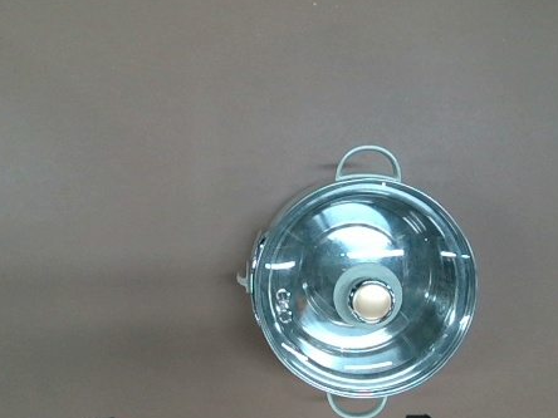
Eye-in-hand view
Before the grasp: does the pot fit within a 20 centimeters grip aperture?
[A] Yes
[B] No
[B]
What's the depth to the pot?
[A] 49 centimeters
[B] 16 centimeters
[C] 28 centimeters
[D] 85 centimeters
[A]
